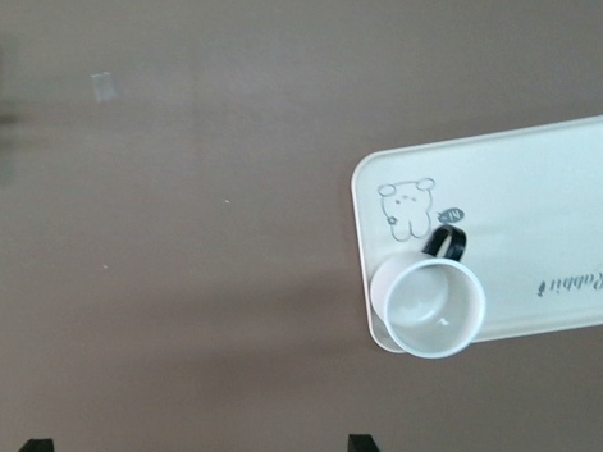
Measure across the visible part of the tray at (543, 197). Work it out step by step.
Physical size ≈ 22.1 cm
Opposite edges: (492, 134), (520, 334)
Size in the image = √((520 - 492)² + (334 - 134)²) = 202 px
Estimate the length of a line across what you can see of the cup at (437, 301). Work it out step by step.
Physical size ≈ 10.6 cm
Opposite edges: (407, 252), (465, 346)
Size in the image = √((465 - 407)² + (346 - 252)²) = 110 px
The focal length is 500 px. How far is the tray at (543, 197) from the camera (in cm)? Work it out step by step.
Depth = focal length × physical size / size in the image = 500 × 22.1 / 202 = 54.7 cm
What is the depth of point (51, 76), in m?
0.521
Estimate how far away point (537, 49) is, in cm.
50.2
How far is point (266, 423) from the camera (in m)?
0.571
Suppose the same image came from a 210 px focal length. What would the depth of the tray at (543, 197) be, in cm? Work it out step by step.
Depth = focal length × physical size / size in the image = 210 × 22.1 / 202 = 23.0 cm
